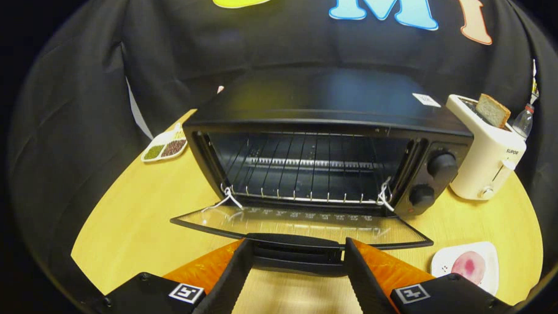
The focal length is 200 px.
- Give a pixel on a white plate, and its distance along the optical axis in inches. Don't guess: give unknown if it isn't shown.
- (448, 260), 6.4 inches
